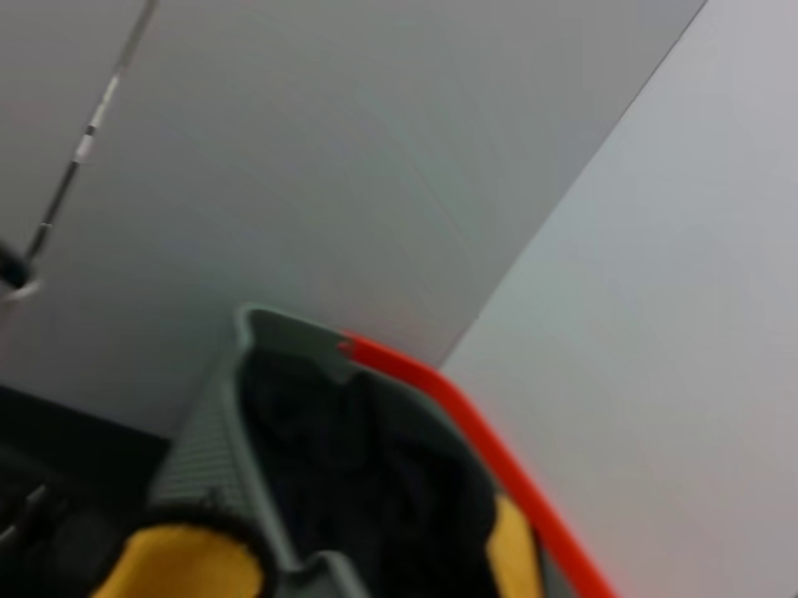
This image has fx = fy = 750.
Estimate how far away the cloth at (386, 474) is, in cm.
50.6
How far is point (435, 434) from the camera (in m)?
0.531
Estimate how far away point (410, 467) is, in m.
0.515
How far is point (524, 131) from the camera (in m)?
0.706
